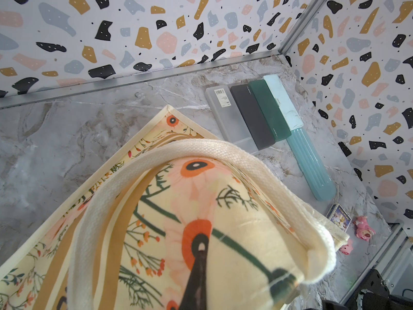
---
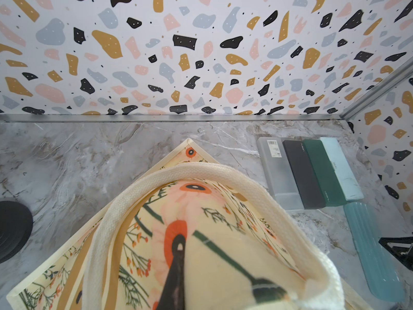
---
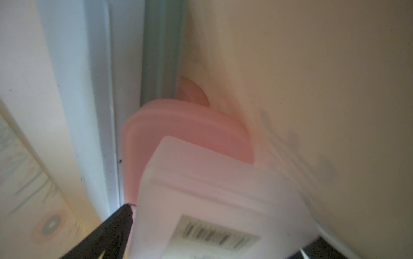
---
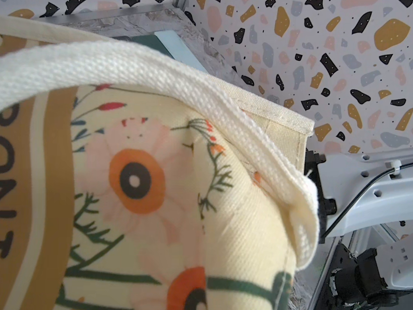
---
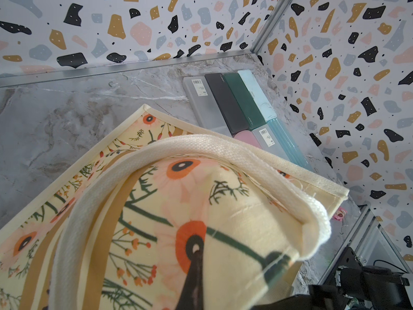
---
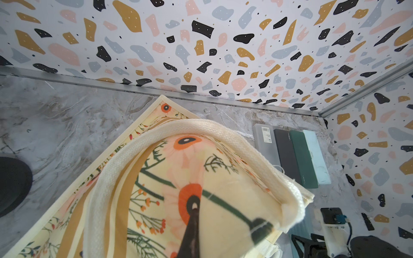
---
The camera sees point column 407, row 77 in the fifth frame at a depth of 490 mm.
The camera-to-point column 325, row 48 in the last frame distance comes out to 407 mm.
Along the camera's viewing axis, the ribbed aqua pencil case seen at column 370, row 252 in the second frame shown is 492 mm out.
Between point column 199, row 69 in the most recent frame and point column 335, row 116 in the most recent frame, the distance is 701 mm.
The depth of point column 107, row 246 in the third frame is 71 mm.
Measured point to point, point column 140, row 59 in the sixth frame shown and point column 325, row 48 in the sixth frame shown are 516 mm apart.
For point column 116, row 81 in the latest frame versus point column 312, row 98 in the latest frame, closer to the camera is point column 116, row 81 in the latest frame.
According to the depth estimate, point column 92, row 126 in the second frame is 449 mm from the camera.
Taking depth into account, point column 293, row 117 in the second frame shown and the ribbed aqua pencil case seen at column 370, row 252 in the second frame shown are 428 mm apart.
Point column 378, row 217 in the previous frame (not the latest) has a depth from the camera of 649 mm.
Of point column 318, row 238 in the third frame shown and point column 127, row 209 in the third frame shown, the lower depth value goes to point column 318, row 238 in the third frame shown.
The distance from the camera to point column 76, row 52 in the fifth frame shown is 416 mm.
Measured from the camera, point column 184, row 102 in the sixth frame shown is 479 mm away.
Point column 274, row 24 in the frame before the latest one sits 687 mm from the camera.
